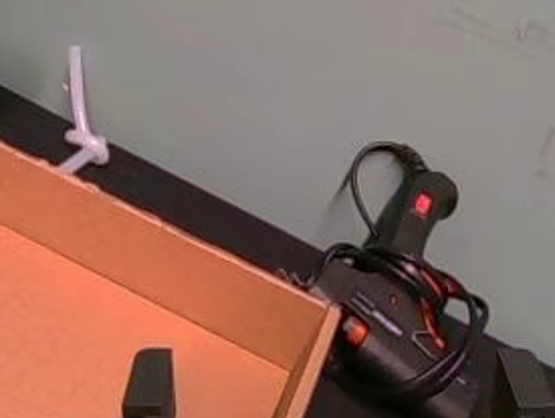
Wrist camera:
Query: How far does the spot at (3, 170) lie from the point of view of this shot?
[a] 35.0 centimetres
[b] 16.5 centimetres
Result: [a] 35.0 centimetres
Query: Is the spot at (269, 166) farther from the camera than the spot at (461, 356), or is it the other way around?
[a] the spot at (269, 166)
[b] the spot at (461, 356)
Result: [a] the spot at (269, 166)
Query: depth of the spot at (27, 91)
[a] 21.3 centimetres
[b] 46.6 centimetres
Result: [b] 46.6 centimetres
